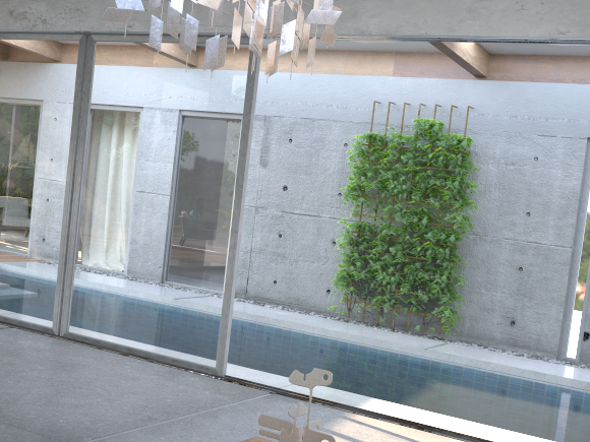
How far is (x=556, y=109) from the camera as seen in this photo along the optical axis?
10079 mm

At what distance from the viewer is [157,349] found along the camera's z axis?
300 inches

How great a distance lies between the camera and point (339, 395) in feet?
23.2

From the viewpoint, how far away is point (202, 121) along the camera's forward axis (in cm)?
743

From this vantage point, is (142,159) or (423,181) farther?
(423,181)

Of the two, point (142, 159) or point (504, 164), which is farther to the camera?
point (504, 164)

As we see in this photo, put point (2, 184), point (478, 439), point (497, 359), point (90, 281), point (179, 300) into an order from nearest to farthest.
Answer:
point (478, 439) → point (179, 300) → point (90, 281) → point (2, 184) → point (497, 359)

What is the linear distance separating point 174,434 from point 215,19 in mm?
3324

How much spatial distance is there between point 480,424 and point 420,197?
4.48m

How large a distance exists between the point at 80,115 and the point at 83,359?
7.29 ft

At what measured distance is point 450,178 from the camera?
34.4ft

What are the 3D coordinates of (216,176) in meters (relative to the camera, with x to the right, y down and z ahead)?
(-0.64, -0.36, 7.35)

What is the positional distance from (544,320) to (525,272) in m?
0.58

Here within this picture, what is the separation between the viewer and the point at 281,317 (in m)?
10.9

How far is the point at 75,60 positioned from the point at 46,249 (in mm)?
1741

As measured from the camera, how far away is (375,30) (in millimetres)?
6499

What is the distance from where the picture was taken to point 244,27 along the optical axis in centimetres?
267

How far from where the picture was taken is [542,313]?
10.1m

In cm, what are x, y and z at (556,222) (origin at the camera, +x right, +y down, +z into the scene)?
(291, 1, 1004)

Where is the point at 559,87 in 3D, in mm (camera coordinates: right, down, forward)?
(2934, -1472, 10073)

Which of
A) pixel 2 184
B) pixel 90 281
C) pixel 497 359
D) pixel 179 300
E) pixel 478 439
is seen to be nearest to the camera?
pixel 478 439

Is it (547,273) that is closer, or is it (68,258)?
(68,258)

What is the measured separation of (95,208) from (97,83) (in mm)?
1106
